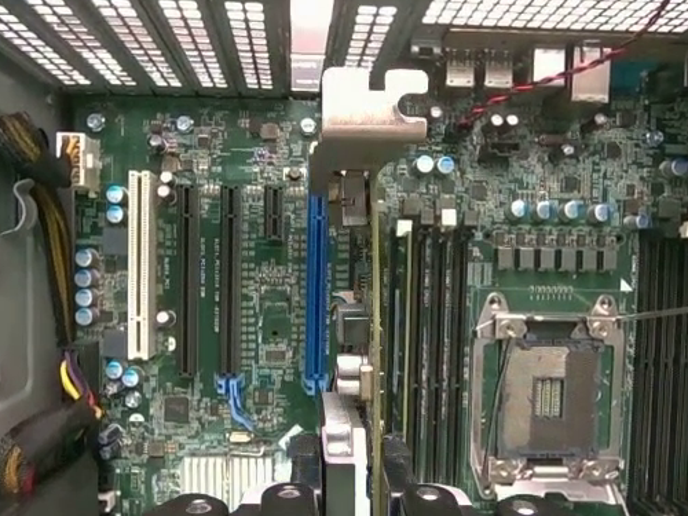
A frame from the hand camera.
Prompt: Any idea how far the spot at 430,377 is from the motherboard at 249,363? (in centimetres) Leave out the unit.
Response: 8.7

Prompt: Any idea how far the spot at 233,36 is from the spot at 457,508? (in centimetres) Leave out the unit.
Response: 16.4

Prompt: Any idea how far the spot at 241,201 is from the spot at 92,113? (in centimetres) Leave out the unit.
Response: 8.1

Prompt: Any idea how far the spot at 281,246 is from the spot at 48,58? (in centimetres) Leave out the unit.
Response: 12.3

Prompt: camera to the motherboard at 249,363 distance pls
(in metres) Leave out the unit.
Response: 0.257

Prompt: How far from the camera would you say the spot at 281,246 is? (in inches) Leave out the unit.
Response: 10.2

